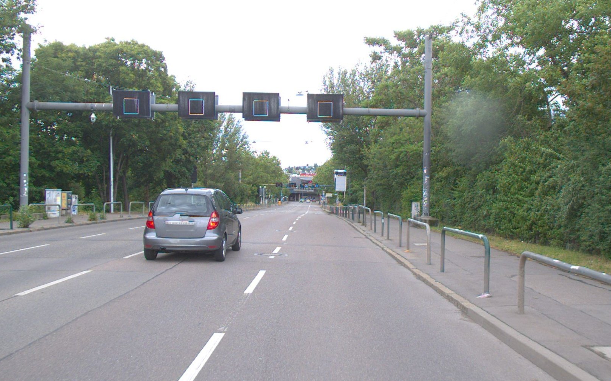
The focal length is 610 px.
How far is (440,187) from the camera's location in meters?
32.3

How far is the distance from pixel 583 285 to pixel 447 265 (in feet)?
11.8

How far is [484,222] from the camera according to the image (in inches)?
917

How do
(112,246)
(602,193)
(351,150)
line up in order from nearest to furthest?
(602,193), (112,246), (351,150)

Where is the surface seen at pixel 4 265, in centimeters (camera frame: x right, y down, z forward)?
(-625, 148, 1297)

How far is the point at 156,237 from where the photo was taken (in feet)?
41.0

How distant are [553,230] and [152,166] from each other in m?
51.2

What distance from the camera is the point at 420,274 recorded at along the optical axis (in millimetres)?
12217

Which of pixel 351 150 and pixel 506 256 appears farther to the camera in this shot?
pixel 351 150

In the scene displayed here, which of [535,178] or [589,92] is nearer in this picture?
[589,92]

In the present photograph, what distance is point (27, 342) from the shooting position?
629 cm

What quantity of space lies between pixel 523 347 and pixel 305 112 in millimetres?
25130

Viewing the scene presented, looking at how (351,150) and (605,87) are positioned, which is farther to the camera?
(351,150)

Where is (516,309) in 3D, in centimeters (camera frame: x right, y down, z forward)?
(274, 148, 787)

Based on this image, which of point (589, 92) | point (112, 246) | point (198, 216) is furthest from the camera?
point (112, 246)

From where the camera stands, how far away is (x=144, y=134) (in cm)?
4453

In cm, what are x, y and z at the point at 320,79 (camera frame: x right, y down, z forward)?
(192, -1318, 7585)

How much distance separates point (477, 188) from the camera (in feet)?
82.8

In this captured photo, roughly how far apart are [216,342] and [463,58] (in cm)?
1960

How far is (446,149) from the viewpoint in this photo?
31457 mm

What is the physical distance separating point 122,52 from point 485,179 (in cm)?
2912

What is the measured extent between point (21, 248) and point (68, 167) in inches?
1055

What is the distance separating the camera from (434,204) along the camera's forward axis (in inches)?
1431
